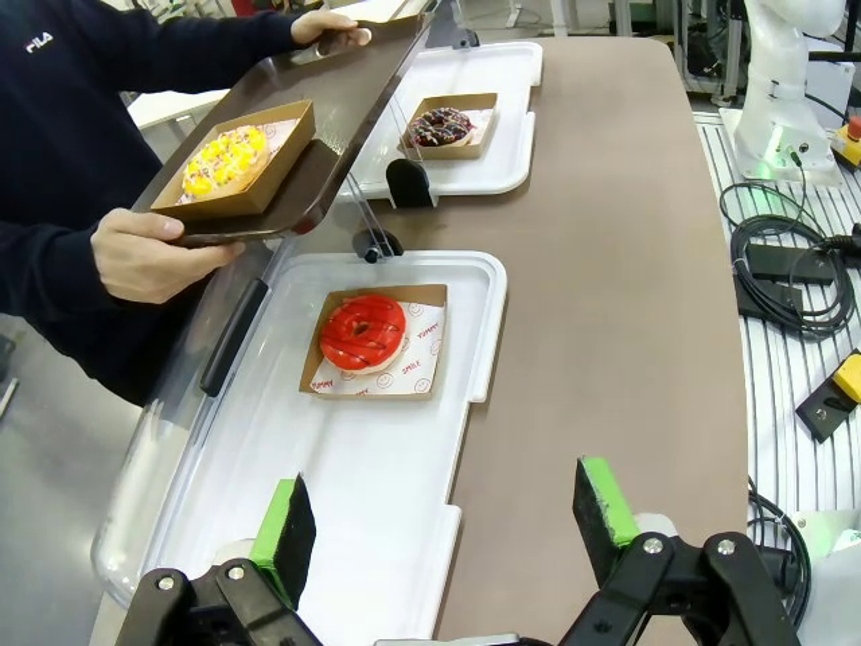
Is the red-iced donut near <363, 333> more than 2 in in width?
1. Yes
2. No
1.
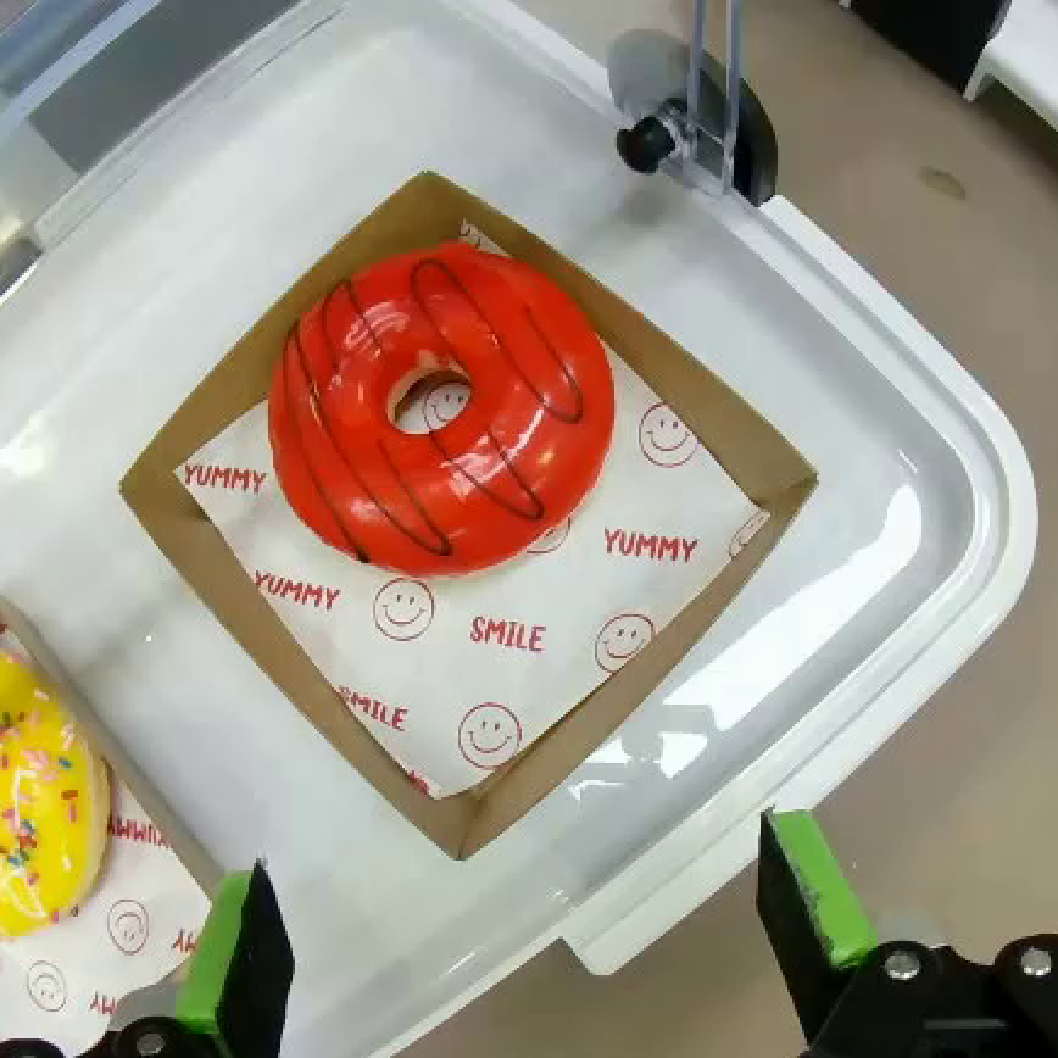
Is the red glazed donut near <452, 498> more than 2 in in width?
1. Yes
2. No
1.
